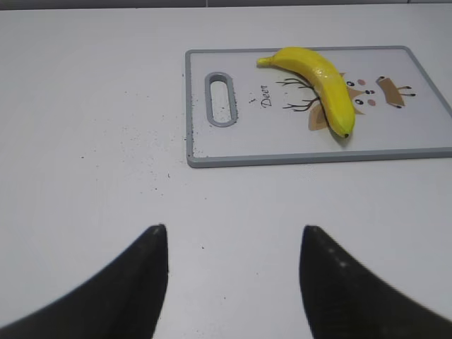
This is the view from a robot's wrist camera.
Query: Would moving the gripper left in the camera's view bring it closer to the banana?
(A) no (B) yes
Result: (A)
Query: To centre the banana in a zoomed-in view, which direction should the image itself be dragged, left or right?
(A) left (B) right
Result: (A)
